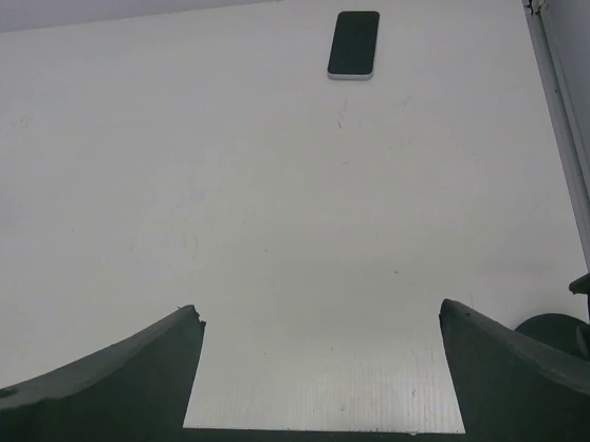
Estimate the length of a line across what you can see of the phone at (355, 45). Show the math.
Physical span ≈ 6.7 cm
Endpoints: (332, 43), (374, 47)
Apparent span = √((374 - 332)² + (47 - 43)²) = 42 px
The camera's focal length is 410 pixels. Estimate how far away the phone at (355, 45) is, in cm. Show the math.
Depth = focal length × physical span / apparent span = 410 × 6.7 / 42 = 65.4 cm
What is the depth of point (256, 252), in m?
0.533
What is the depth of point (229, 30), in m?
0.692
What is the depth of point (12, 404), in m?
0.065
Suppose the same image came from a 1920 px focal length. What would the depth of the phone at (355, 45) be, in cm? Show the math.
Depth = focal length × physical span / apparent span = 1920 × 6.7 / 42 = 306.3 cm
